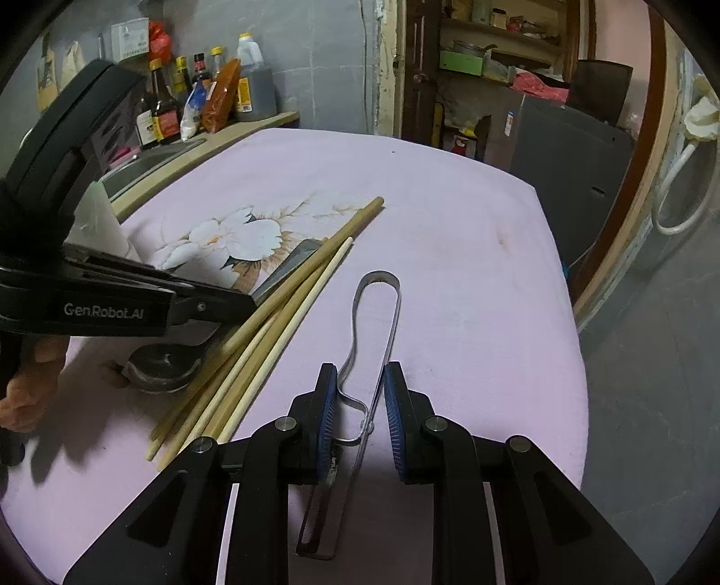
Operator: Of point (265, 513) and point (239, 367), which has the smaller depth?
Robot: Point (265, 513) is closest.
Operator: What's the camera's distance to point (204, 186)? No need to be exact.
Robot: It's about 28 centimeters away.
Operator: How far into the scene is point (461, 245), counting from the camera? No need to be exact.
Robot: Looks like 20 centimeters.
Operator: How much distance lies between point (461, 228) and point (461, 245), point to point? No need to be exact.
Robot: Estimated: 2 centimeters.
